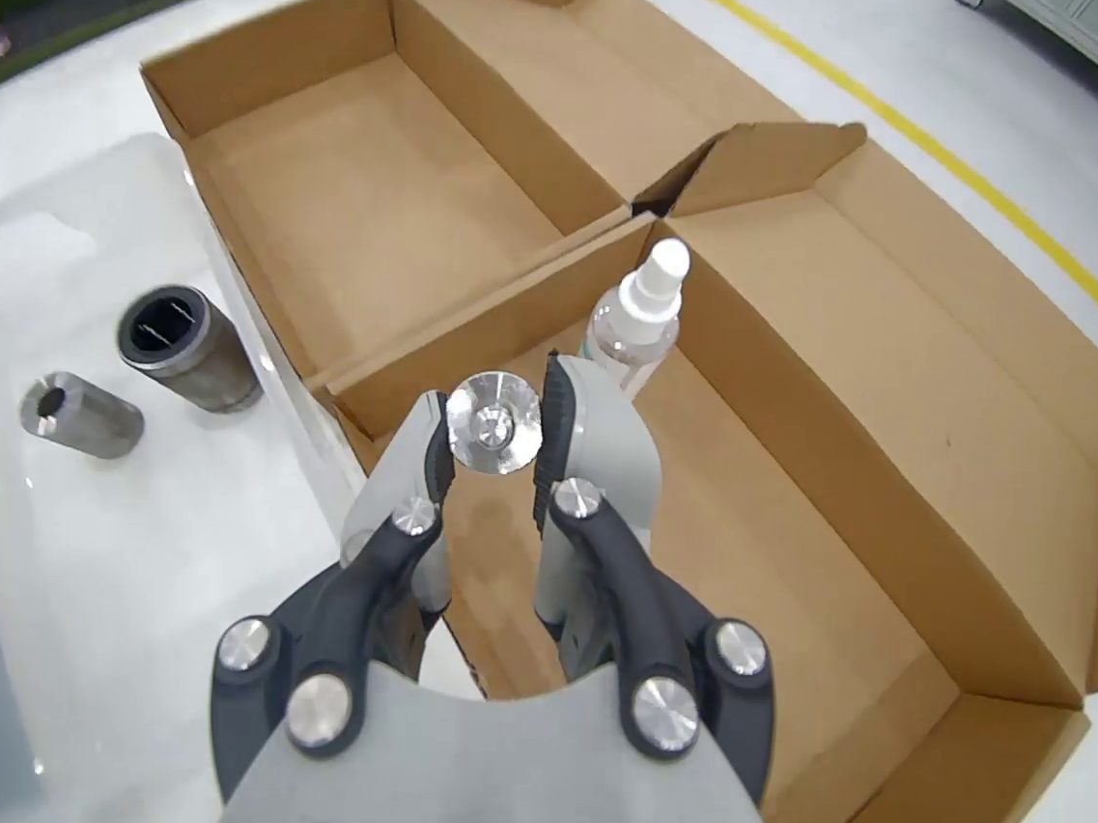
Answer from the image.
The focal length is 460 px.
What's the grasp width for the smaller grey metal bushing at [82, 419]?
Answer:
Somewhere near 3.8 centimetres.
Is the dark cylindrical sleeve at [183, 354] nearer the camera than the small spray bottle at [638, 318], or is it the reverse?
Answer:
The small spray bottle, by the look of it.
